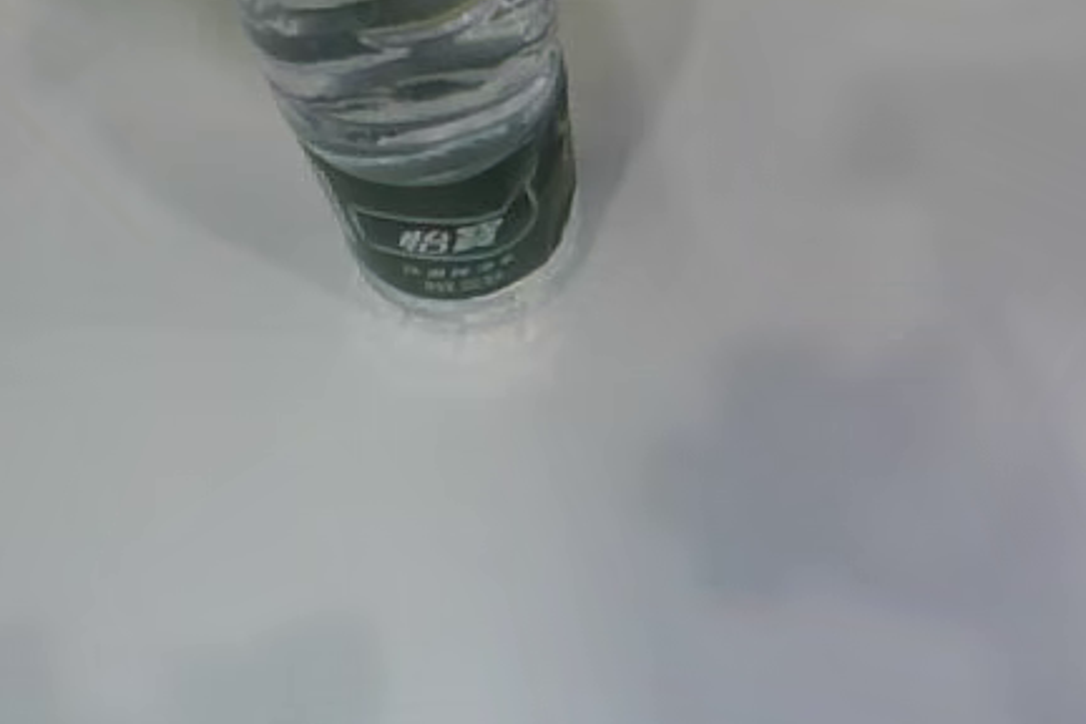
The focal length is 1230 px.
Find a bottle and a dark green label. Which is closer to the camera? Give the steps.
Bottle: pixel (405, 51), depth ≈ 22.6 cm
Dark green label: pixel (446, 240), depth ≈ 27.8 cm
Comparison: 22.6 < 27.8
Closer to the camera: bottle
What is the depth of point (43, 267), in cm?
33.9
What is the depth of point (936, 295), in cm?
33.7
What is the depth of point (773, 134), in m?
0.351
